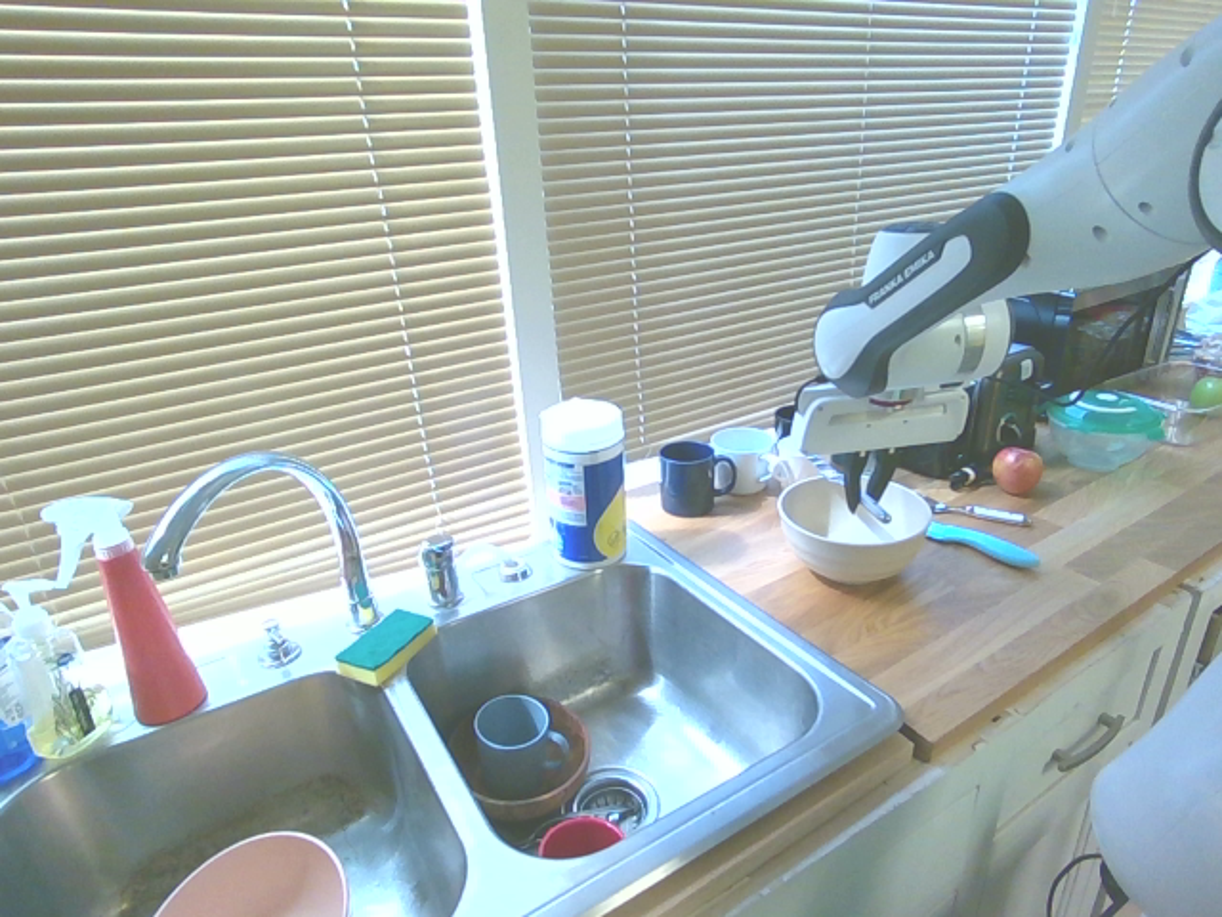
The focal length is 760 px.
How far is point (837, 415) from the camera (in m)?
0.83
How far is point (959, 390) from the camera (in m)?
0.83
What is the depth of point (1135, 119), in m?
0.43
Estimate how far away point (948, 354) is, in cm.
66.8
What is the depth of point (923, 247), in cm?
56.9
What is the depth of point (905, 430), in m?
0.86
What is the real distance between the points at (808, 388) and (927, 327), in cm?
23.8
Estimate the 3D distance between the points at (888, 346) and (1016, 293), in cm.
11.2
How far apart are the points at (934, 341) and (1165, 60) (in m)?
0.27
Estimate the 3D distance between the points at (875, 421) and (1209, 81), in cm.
48.1
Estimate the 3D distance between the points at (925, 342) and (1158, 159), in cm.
25.2
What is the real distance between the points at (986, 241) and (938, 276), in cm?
4.7
